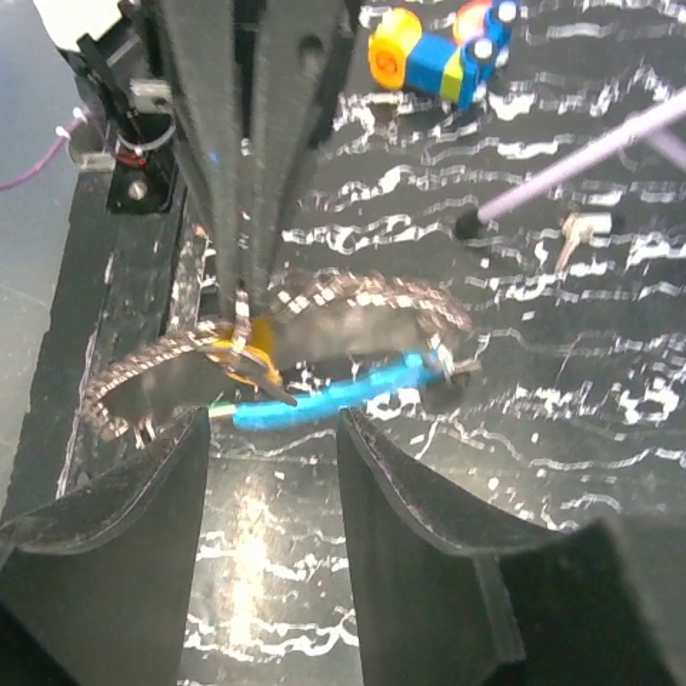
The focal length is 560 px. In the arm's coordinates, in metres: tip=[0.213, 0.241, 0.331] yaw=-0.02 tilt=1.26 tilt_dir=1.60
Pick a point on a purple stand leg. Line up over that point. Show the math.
Purple stand leg: pixel (609, 142)
Where the gripper would land: (340, 527)
Gap right in the picture ≈ 0.198 m
Gap up in the picture ≈ 0.232 m
Picture right, in the arm's axes = (cos(yaw), sin(yaw)) = (cos(-0.02), sin(-0.02)) = (1.000, -0.020)
Picture up, in the arm's axes = (-sin(yaw), cos(yaw)) = (0.020, 1.000)
Move = gap right · picture right + gap up · picture up = 0.198 · (1.000, -0.020) + 0.232 · (0.020, 1.000) = (0.203, 0.228) m
Target = tip + move = (0.213, 0.241) + (0.203, 0.228) = (0.416, 0.469) m
Length of the move = √(0.203² + 0.228²) = 0.305 m
Lined up before the move (within 0.02 m)? 0.305 ≥ 0.02, so no
